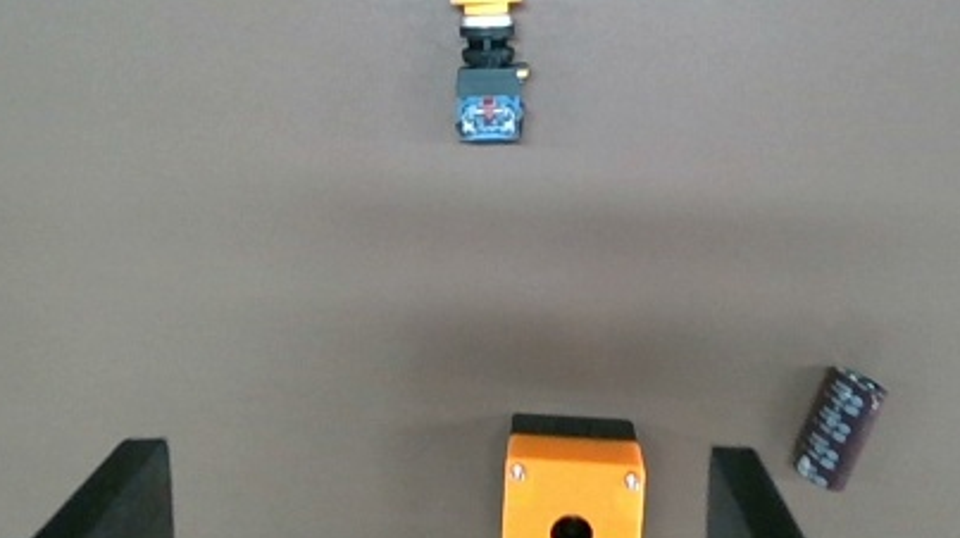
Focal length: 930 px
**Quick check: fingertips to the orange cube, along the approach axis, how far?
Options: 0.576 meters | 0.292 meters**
0.292 meters

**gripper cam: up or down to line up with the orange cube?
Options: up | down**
down

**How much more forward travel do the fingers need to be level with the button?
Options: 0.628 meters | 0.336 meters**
0.336 meters

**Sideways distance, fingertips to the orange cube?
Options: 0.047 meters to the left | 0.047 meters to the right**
0.047 meters to the right

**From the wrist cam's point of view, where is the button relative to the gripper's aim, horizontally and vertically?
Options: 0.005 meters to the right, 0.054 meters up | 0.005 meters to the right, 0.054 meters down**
0.005 meters to the right, 0.054 meters up

